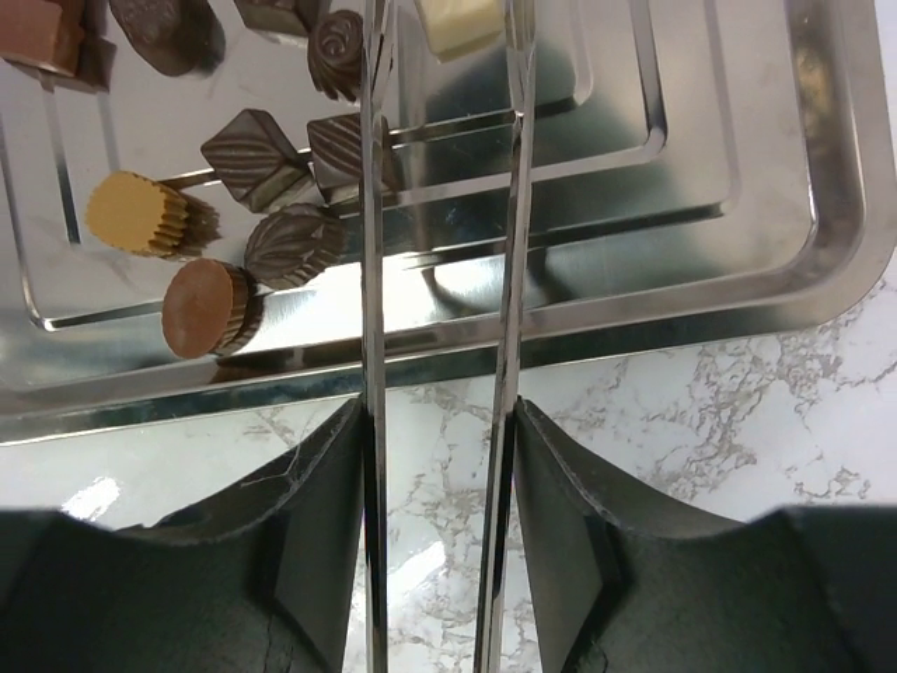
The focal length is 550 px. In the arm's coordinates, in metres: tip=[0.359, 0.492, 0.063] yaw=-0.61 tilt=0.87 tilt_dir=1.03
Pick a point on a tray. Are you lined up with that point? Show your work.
Tray: pixel (715, 192)
Going straight down, the gripper lands at: (450, 396)
Error right in the picture ~ 0.090 m
Error up in the picture ~ 0.068 m
Picture right, in the arm's axes = (cos(yaw), sin(yaw)) = (cos(-0.61), sin(-0.61)) = (0.820, -0.573)
Picture up, in the arm's axes = (-sin(yaw), cos(yaw)) = (0.573, 0.820)
Move = error right * picture right + error up * picture up = 0.090 * (0.820, -0.573) + 0.068 * (0.573, 0.820) = (0.113, 0.004) m
Goal = tip + move = (0.359, 0.492) + (0.113, 0.004) = (0.472, 0.496) m
Length of the move = sqrt(0.113**2 + 0.004**2) = 0.113 m
Lined up (within 0.02 m)? 0.113 >= 0.02, so no
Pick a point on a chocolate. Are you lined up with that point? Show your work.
Chocolate: pixel (254, 160)
Going straight down, the gripper lands at: (450, 396)
Error right in the picture ~ -0.065 m
Error up in the picture ~ 0.080 m
Picture right, in the arm's axes = (cos(yaw), sin(yaw)) = (cos(-0.61), sin(-0.61)) = (0.820, -0.573)
Picture up, in the arm's axes = (-sin(yaw), cos(yaw)) = (0.573, 0.820)
Move = error right * picture right + error up * picture up = -0.065 * (0.820, -0.573) + 0.080 * (0.573, 0.820) = (-0.007, 0.103) m
Goal = tip + move = (0.359, 0.492) + (-0.007, 0.103) = (0.352, 0.595) m
Length of the move = sqrt((-0.007)**2 + 0.103**2) = 0.103 m
Lined up (within 0.02 m)? 0.103 >= 0.02, so no
